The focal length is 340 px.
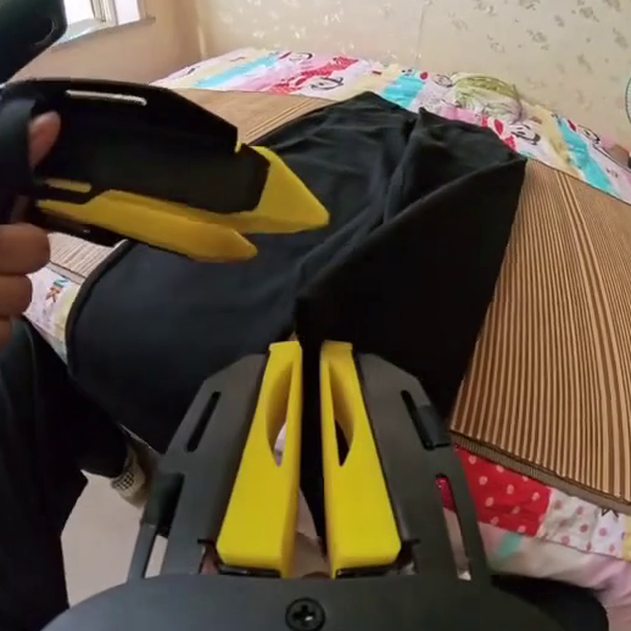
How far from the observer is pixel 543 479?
0.252m

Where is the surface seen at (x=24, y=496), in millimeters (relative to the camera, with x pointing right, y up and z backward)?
(-315, -185, -252)

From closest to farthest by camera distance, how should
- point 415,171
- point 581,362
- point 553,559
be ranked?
1. point 553,559
2. point 581,362
3. point 415,171

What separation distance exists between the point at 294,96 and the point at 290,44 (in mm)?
937

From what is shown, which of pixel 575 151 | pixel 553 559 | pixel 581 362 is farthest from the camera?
pixel 575 151

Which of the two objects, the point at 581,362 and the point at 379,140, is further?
the point at 379,140

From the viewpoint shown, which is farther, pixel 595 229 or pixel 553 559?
pixel 595 229

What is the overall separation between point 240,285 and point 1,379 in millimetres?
318

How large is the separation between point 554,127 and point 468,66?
48.7cm

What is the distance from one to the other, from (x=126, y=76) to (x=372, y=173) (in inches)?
65.49

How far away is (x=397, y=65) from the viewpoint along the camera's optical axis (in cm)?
134.4

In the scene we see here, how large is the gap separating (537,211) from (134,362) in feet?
2.343

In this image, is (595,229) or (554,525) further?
(595,229)

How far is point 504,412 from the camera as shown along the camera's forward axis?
0.298 meters

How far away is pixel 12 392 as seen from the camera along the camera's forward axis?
0.993ft

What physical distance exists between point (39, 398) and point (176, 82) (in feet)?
4.289

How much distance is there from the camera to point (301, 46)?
1461mm

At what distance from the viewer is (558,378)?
33.0cm

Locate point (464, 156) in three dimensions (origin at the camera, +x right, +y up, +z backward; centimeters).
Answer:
(32.3, 35.1, -67.0)

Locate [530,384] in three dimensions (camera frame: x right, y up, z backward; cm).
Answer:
(23.3, -6.9, -32.3)

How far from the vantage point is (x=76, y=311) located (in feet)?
1.179

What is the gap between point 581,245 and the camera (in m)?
0.515

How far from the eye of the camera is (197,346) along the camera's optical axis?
0.335 meters
